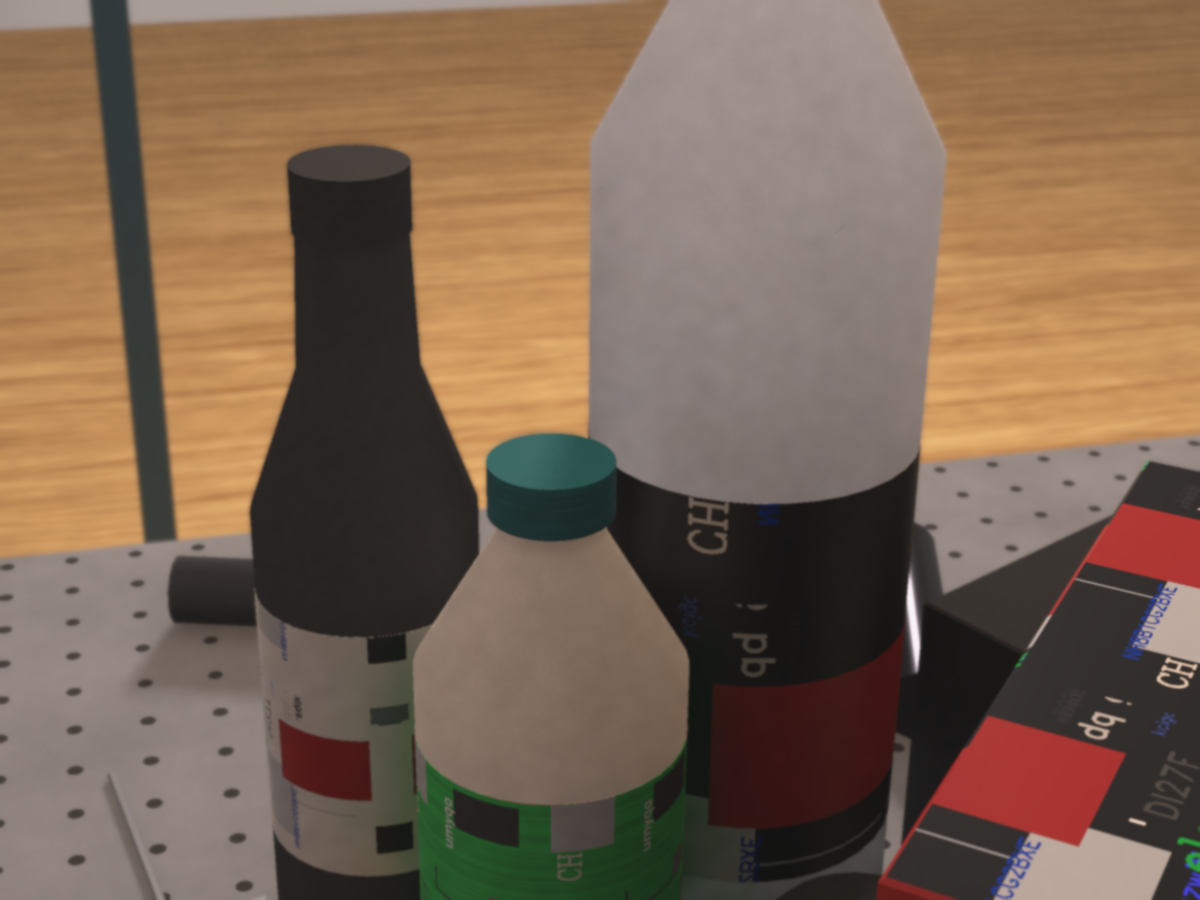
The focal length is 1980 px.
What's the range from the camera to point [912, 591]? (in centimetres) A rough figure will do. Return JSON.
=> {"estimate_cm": 71}
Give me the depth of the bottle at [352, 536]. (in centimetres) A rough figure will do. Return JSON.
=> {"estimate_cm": 49}
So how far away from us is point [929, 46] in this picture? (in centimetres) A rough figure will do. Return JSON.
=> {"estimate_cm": 472}
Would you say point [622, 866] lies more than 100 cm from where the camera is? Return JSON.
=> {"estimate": false}
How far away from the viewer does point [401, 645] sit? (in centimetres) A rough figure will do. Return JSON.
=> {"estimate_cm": 51}
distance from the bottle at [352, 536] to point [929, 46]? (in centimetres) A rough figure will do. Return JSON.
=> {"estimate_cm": 442}
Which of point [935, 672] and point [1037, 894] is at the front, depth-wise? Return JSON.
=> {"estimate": "point [1037, 894]"}
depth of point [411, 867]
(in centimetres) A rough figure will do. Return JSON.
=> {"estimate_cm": 54}
